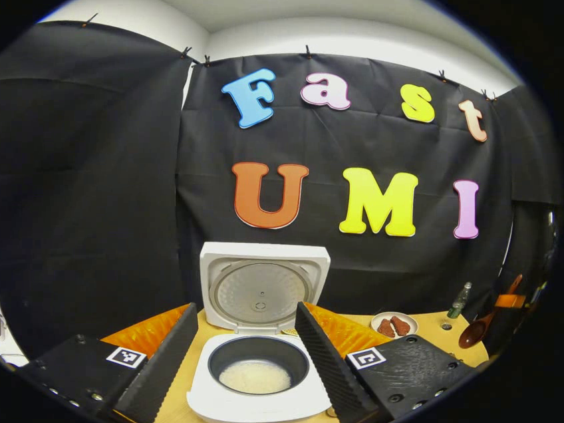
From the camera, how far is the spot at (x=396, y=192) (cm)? About 76.8 centimetres.
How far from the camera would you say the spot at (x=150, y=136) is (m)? About 0.704 metres.
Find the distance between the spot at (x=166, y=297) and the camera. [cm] Somewhere near 79.9 centimetres.
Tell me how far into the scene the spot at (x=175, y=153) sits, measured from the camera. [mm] About 833 millimetres from the camera.
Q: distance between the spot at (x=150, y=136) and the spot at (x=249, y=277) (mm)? approx 769 millimetres
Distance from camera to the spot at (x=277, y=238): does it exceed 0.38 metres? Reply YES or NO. YES
